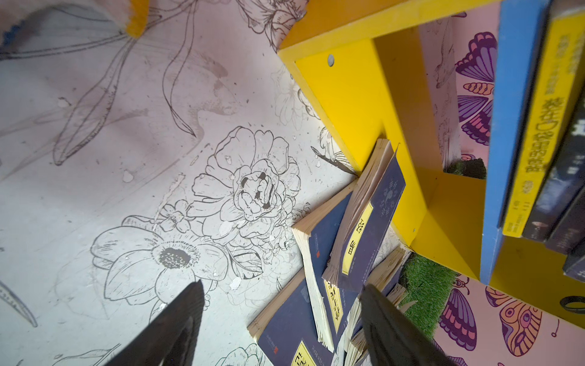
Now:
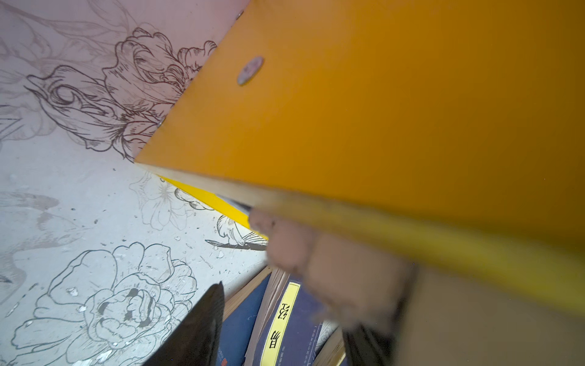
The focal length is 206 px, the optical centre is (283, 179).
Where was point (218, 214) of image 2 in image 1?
[322, 125]
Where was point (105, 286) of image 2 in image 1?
[247, 163]
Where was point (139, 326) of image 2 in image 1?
[263, 207]
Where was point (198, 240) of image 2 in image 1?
[306, 144]
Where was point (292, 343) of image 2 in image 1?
[359, 257]
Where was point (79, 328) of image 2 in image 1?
[229, 193]
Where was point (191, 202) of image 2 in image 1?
[306, 106]
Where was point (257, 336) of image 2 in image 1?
[343, 239]
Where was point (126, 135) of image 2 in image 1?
[274, 23]
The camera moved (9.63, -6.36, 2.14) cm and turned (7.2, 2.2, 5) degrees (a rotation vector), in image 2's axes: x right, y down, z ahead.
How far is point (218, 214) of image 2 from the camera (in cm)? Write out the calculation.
In image 1: (322, 125)
Lens distortion: small
Corrected for the turn = (322, 125) rotated by (-7.2, -2.2, -5) degrees = (309, 149)
Disparity in x = 309 − 218 = 91 px
Pixels from centre = 309 − 283 = 26 px
Depth = (focal length × move right − pixels from centre × move ahead) ÷ disparity = (206 × 9.63 − 26 × 2.14) ÷ 91 = (1983.78 − 55.64) ÷ 91 = 1928.14 ÷ 91 = 21.2 cm
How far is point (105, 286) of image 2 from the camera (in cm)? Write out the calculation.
In image 1: (247, 163)
Lens distortion: small
Corrected for the turn = (247, 163) rotated by (-7.2, -2.2, -5) degrees = (239, 192)
Disparity in x = 239 − 105 = 134 px
Pixels from centre = 239 − 283 = -44 px
Depth = (focal length × move right − pixels from centre × move ahead) ÷ disparity = (206 × 9.63 − (-44) × 2.14) ÷ 134 = (1983.78 − (-94.16)) ÷ 134 = 2077.94 ÷ 134 = 15.5 cm
